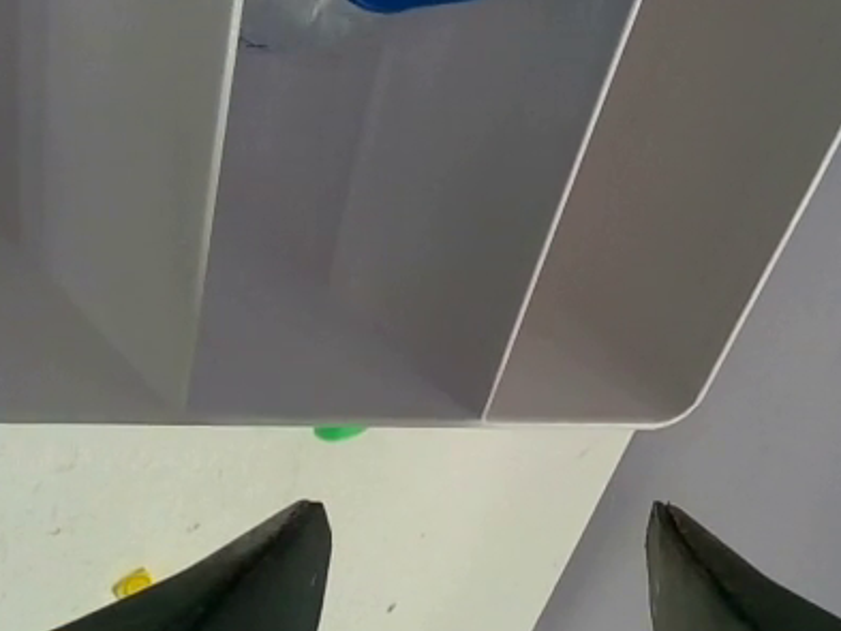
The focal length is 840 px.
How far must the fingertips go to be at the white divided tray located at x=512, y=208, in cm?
5.3
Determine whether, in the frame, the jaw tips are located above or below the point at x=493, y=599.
above
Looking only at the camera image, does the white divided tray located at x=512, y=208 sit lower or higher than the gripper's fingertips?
higher
